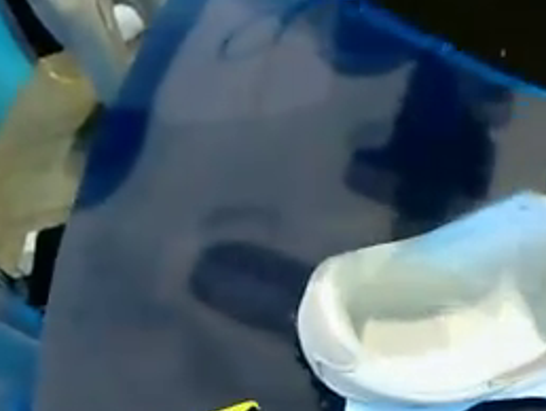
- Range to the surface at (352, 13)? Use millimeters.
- It's roughly 491 millimeters from the lens.
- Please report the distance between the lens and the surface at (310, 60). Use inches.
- The camera is 18.0 inches from the surface at (310, 60).
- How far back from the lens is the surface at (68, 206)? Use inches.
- 62.8 inches or so.
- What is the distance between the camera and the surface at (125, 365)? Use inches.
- Approximately 12.8 inches.
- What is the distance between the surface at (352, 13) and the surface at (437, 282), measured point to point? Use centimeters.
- Approximately 37.9 centimeters.
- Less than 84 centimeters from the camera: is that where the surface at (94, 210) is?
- Yep
